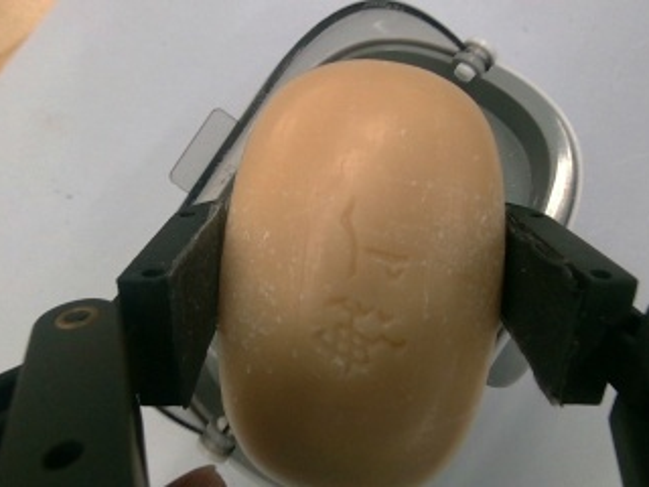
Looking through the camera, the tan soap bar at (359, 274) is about 3.0 inches away.
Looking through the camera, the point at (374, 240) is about 3.1 inches away.
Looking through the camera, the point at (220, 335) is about 3.6 inches away.
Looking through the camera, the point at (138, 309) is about 2.9 inches away.
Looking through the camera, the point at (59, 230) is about 6.7 inches away.
